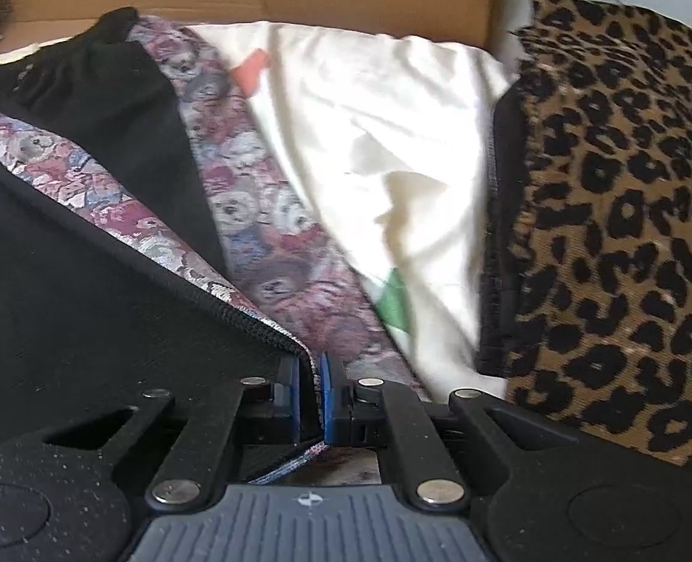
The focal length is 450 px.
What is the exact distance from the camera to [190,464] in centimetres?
6.1

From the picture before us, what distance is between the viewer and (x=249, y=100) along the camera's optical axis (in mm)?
329

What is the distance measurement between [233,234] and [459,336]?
5.68 inches

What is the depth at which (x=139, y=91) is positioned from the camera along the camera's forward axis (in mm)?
327

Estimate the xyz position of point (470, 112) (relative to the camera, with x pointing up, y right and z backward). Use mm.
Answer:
(118, 91, -295)

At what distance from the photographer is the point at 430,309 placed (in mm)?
239

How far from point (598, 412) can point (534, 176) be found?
0.119m

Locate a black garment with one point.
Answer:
(33, 305)

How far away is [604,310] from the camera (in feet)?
0.601

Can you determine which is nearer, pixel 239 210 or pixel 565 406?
pixel 565 406

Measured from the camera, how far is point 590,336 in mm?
185

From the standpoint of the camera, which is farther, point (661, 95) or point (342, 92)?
point (342, 92)

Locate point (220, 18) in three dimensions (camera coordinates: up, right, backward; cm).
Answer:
(29.0, -13.6, -42.1)

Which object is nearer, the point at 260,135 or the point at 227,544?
the point at 227,544

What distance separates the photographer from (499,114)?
0.935 feet

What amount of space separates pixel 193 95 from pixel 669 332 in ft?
1.147

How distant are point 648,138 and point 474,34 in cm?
21.4

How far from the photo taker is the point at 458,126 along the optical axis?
293 millimetres
